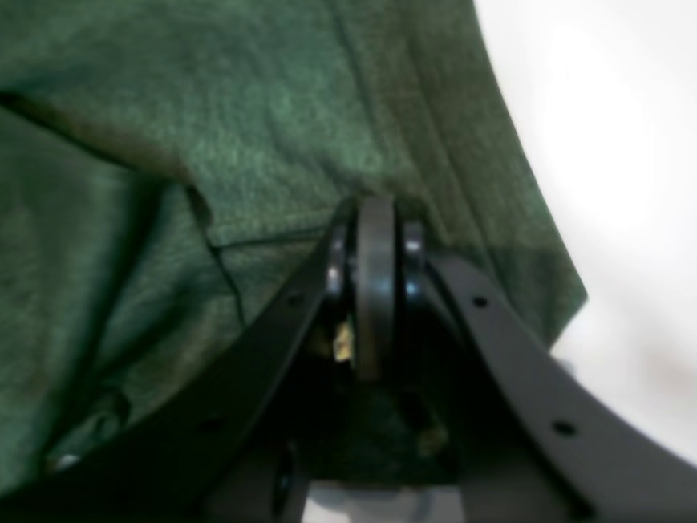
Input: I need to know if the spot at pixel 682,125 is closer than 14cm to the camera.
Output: yes
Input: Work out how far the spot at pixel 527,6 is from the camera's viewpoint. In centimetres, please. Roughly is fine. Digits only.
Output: 9
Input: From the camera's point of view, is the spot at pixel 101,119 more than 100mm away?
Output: yes
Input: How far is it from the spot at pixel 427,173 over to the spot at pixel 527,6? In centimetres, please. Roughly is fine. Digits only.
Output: 4
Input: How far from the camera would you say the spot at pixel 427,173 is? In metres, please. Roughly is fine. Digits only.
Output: 0.11
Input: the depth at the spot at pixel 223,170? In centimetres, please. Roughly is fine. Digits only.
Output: 12
